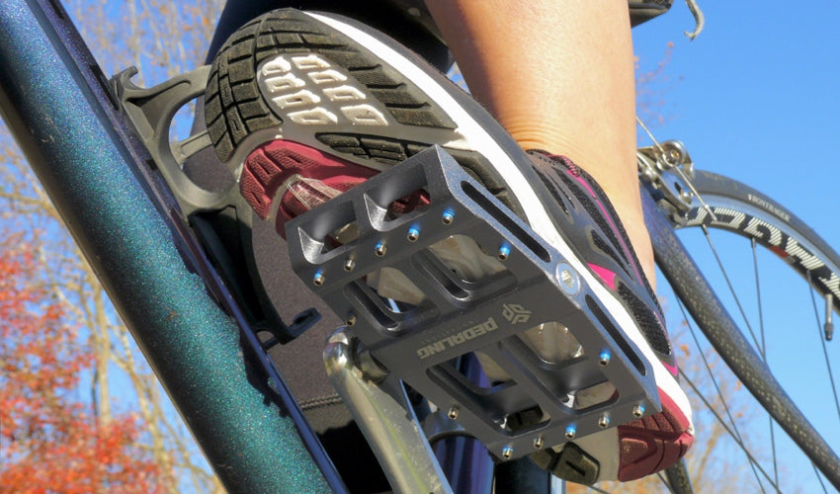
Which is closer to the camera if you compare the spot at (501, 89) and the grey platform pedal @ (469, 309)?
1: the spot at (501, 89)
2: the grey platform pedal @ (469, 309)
2
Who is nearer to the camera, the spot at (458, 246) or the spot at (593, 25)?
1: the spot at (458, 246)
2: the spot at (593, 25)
1
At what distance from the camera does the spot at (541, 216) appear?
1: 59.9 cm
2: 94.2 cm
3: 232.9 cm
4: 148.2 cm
1
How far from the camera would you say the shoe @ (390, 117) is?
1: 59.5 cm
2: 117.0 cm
1
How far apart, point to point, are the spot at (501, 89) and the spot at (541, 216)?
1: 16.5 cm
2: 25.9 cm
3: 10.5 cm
3
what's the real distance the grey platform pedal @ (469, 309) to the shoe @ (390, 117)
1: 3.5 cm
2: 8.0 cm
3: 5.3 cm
2
